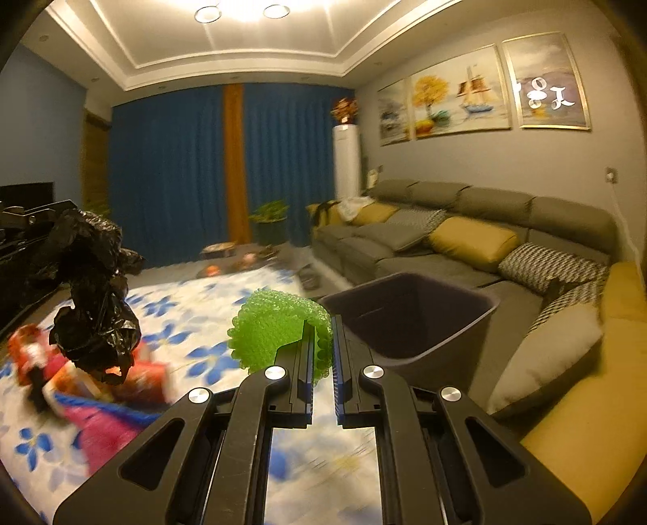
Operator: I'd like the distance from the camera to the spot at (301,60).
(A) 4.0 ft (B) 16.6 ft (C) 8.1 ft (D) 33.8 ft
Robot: C
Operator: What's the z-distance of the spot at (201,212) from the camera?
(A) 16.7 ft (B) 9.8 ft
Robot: B
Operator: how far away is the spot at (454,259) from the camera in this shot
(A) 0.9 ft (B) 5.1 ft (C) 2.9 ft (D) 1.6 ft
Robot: B
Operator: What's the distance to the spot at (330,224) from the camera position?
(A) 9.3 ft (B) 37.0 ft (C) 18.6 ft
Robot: A
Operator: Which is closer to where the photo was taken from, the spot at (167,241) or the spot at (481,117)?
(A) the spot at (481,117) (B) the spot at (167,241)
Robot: A
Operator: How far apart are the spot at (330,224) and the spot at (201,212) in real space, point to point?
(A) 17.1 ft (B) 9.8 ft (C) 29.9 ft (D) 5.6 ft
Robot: D
